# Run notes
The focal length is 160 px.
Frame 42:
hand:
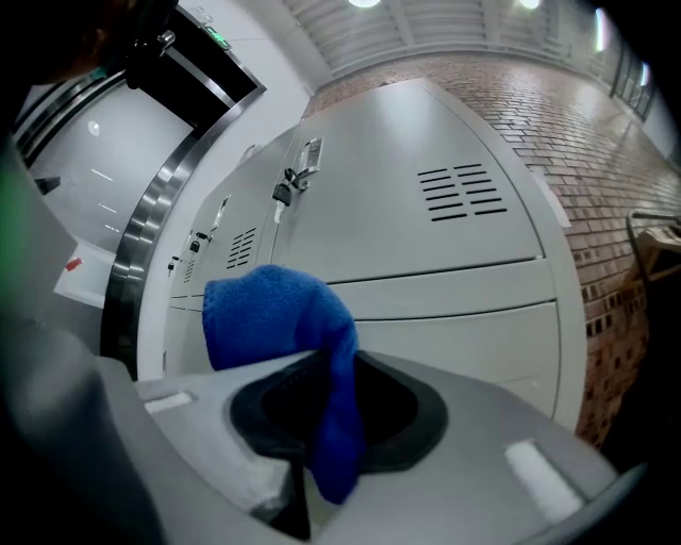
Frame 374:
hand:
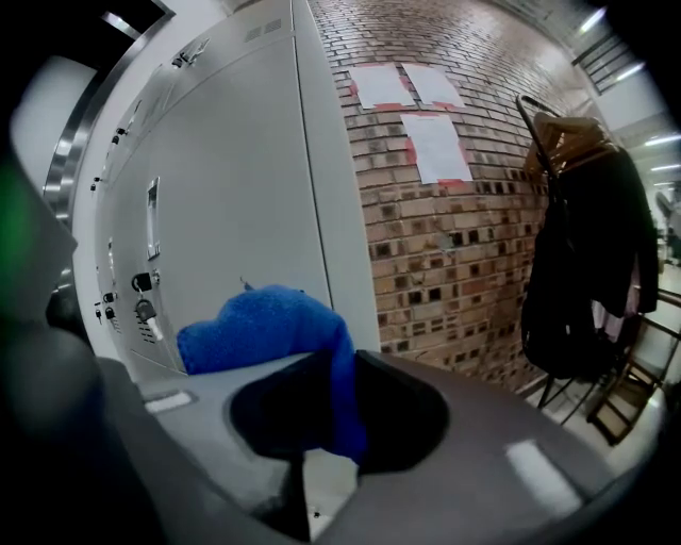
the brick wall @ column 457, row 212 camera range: 47 centimetres
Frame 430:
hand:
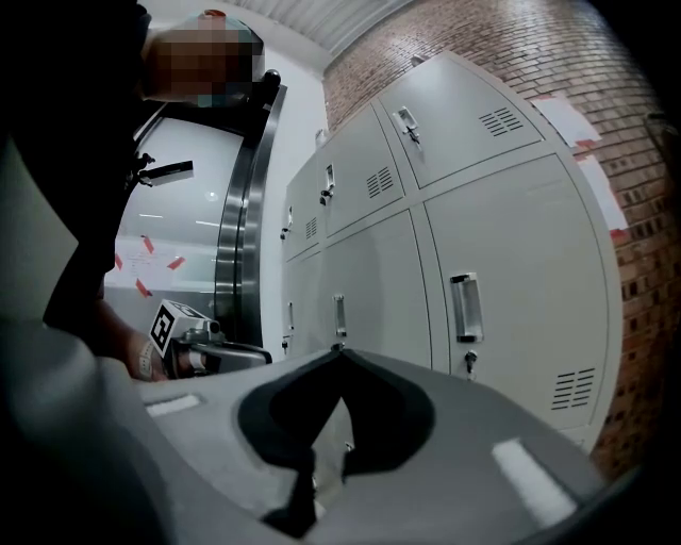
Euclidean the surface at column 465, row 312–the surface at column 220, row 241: 100 centimetres
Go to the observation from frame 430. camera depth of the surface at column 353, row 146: 43 centimetres
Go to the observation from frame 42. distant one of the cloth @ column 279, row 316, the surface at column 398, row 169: the surface at column 398, row 169
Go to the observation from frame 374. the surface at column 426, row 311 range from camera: 53 centimetres
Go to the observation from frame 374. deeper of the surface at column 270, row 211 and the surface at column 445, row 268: the surface at column 445, row 268
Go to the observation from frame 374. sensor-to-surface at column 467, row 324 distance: 52 centimetres
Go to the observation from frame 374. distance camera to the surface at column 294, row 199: 11 centimetres
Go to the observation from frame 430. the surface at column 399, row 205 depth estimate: 31 centimetres
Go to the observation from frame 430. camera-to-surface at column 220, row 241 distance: 72 centimetres
